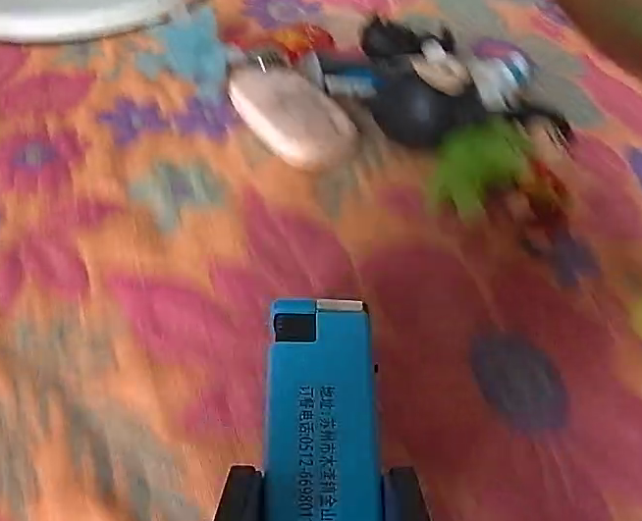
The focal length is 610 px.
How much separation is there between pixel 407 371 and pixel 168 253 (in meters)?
0.079

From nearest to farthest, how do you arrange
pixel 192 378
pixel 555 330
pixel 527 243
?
1. pixel 192 378
2. pixel 555 330
3. pixel 527 243

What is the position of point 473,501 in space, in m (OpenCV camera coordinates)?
(0.039, 0.061, 0.141)

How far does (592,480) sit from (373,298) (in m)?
0.084

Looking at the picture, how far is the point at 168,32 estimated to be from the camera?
24.5 cm

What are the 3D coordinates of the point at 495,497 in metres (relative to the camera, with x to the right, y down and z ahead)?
(0.045, 0.060, 0.143)

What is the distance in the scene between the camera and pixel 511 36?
328 millimetres

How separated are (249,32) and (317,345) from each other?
0.636ft

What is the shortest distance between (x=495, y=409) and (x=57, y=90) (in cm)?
20.4

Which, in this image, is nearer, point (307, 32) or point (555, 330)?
point (555, 330)

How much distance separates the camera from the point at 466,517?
138mm

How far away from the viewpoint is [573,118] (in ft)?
0.912

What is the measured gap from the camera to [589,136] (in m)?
0.269

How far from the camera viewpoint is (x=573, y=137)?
0.265 metres

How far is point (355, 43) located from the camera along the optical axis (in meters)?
0.283

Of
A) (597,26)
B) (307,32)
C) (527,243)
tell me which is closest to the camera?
(527,243)

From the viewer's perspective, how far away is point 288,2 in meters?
0.304

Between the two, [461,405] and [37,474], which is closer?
[37,474]

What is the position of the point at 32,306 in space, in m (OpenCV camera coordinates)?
(-0.082, 0.012, 0.158)

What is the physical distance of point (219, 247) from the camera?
0.183 meters

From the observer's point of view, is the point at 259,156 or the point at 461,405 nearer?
the point at 461,405

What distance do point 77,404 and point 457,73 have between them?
0.170 meters
